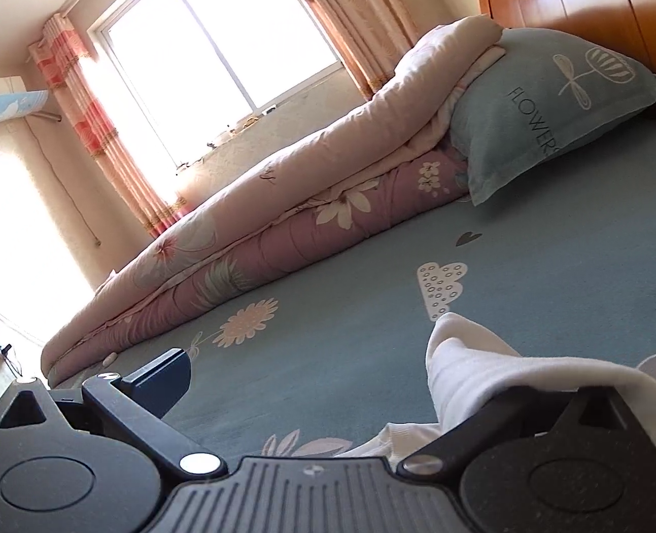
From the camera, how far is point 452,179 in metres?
0.676

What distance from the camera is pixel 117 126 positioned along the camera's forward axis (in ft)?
7.255

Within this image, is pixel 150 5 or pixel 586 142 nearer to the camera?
pixel 586 142

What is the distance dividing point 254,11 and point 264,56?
331mm

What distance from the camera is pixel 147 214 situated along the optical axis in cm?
246.3

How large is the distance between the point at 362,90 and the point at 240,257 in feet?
5.270

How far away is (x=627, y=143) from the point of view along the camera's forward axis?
467mm

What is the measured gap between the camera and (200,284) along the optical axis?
2.917 ft

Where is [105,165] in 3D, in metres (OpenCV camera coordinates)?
(-1.619, -0.742, 2.351)

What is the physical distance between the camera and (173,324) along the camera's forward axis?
0.942 meters

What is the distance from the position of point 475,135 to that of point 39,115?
123.06 inches

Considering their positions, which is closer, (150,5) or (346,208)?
(346,208)

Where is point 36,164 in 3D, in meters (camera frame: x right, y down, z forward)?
(-2.092, -0.742, 2.056)

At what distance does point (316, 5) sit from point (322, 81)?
50.4 centimetres

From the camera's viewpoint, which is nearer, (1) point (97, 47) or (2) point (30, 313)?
(2) point (30, 313)

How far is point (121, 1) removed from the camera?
1.938 m

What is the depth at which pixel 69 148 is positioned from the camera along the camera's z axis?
2.372m

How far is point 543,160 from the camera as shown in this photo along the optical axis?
1.718 feet

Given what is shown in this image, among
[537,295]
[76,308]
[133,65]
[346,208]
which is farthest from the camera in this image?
[133,65]

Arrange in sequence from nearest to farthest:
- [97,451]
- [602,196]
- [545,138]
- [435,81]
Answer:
[97,451], [602,196], [545,138], [435,81]

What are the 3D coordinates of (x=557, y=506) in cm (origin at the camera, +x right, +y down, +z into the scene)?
(3.6, 3.7, 4.2)

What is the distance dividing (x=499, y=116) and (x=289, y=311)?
0.492 m

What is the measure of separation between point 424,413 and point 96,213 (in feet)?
9.389
